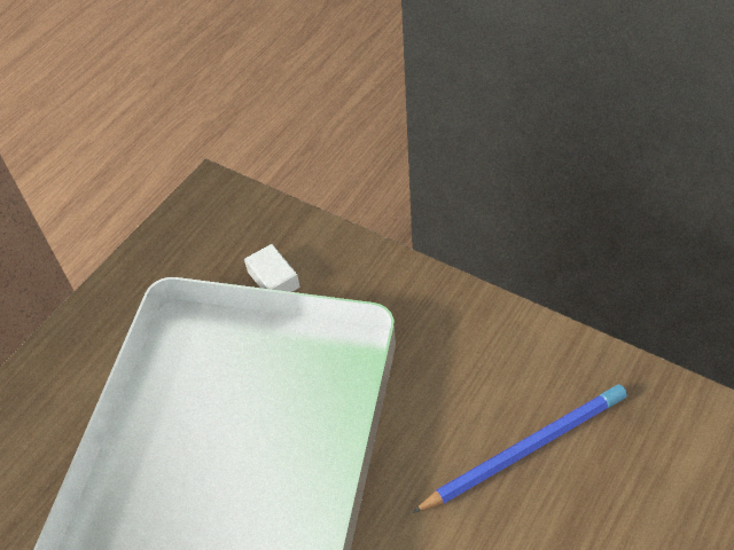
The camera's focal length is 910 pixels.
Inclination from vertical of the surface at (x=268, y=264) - 90°
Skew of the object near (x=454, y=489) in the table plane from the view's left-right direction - 30°
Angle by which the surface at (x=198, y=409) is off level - 0°
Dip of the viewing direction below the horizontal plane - 52°
